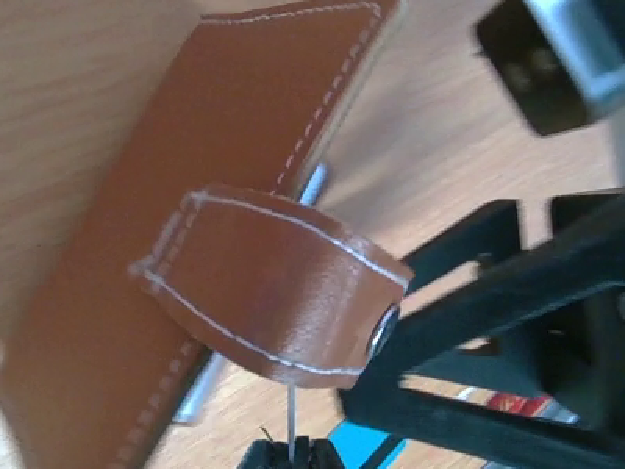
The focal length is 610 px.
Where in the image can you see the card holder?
(197,197)

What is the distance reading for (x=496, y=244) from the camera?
0.202 m

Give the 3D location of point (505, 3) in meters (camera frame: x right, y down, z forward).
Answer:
(0.052, -0.062, 0.169)

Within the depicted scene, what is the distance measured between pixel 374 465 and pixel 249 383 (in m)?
0.108

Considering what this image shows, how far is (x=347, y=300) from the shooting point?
0.297 ft

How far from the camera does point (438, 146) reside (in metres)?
0.267

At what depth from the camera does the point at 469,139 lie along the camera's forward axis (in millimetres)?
282

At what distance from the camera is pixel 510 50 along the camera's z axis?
0.589 ft

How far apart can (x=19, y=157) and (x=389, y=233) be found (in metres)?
0.154

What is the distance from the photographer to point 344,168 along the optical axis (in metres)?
0.231

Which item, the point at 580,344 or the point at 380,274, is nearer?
the point at 380,274

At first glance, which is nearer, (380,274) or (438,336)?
(380,274)

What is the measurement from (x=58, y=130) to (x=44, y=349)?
0.055 m

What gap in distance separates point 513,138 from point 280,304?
25.1 centimetres

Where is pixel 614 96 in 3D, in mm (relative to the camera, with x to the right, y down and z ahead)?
(76, -35, 158)

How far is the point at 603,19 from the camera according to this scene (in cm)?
15.2

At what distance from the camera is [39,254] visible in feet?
0.521

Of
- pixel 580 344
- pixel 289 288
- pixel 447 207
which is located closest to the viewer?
pixel 289 288
